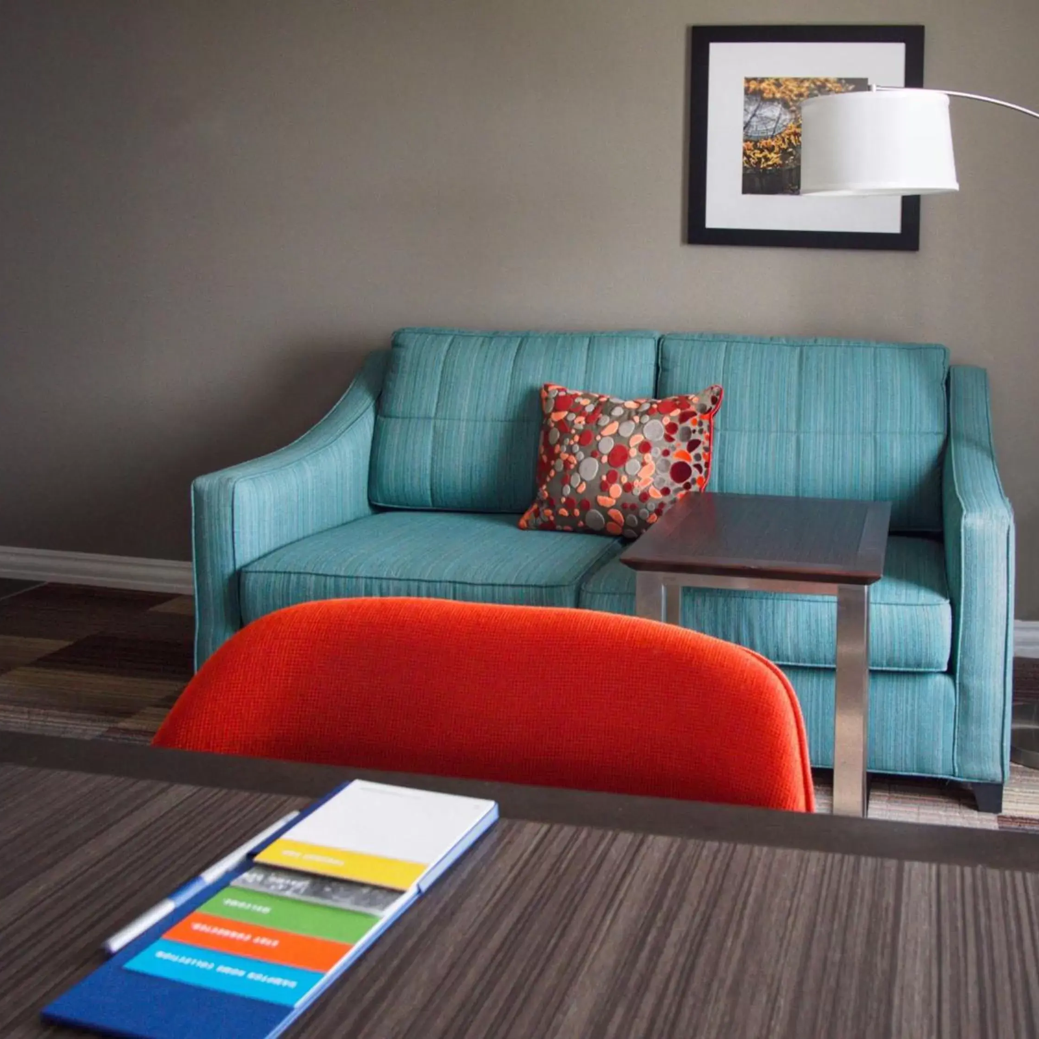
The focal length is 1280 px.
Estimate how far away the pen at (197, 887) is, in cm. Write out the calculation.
Edges: (104, 951), (298, 811)
Actual span across the view: about 12.8 cm
Apparent span = sqrt((298 - 104)^2 + (951 - 811)^2) = 239 px
Distance from the camera = focal length * actual span / apparent span = 1280 * 12.8 / 239 = 68.6 cm
